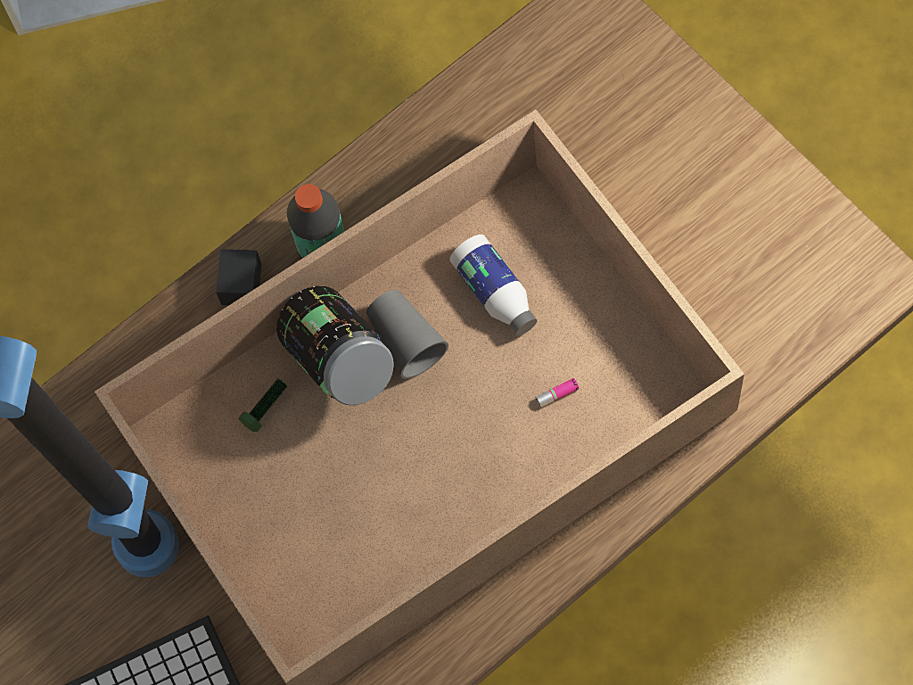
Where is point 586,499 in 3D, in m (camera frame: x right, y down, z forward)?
(0.144, 0.175, 2.427)

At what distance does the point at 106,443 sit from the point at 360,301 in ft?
1.115

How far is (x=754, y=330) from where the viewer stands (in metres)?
2.539

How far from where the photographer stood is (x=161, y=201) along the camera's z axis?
3.655m

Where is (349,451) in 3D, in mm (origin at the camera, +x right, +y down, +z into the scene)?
(-123, 126, 2511)

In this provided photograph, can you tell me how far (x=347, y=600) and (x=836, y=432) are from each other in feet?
4.058

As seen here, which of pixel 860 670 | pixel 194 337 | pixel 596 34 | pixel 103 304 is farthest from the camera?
pixel 103 304

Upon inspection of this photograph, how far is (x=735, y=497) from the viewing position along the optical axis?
3.412 meters

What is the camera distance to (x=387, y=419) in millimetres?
2523

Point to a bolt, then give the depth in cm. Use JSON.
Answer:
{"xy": [262, 407], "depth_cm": 251.7}

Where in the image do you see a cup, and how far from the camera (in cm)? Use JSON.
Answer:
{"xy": [406, 334], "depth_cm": 249.2}

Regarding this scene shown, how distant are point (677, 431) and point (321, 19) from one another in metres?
1.568

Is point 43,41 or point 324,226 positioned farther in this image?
point 43,41

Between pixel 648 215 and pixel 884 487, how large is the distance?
3.254 feet

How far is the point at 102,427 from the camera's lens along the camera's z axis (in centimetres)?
254.3

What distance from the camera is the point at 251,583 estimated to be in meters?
2.462

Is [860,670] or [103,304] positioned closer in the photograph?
[860,670]

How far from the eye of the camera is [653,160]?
8.611 ft

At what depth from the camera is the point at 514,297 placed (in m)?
2.518
